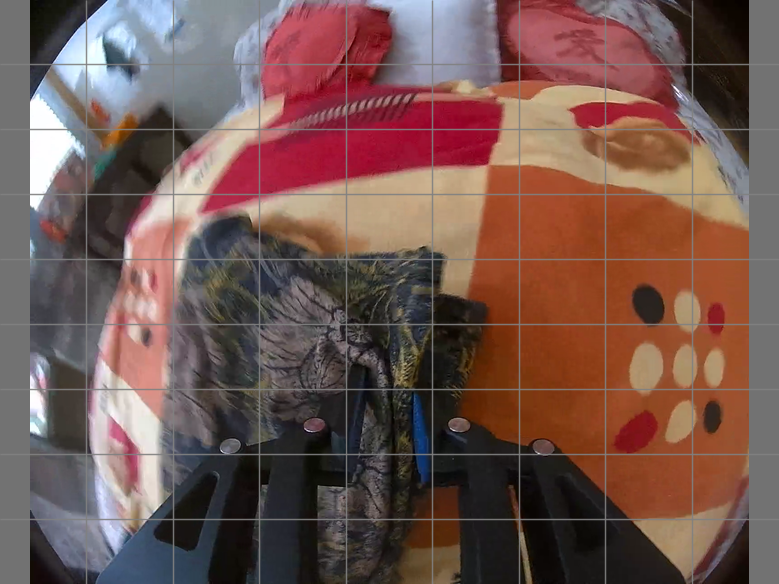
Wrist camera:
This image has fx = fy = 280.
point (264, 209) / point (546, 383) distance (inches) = 9.0
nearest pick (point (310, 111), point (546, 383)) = point (546, 383)
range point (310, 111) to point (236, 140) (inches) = 4.8
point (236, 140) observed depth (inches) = 11.7
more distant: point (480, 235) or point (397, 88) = point (397, 88)
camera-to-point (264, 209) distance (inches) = 7.8
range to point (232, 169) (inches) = 10.4
